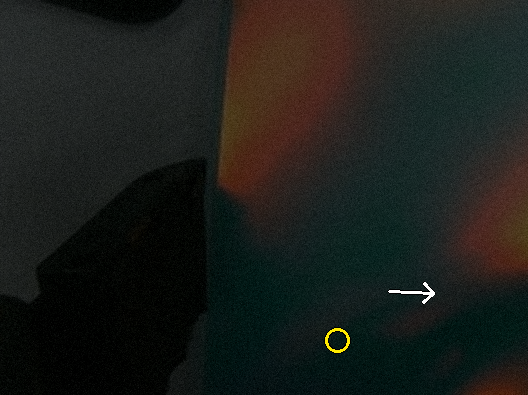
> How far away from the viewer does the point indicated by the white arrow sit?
3 inches
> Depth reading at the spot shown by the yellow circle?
3 inches
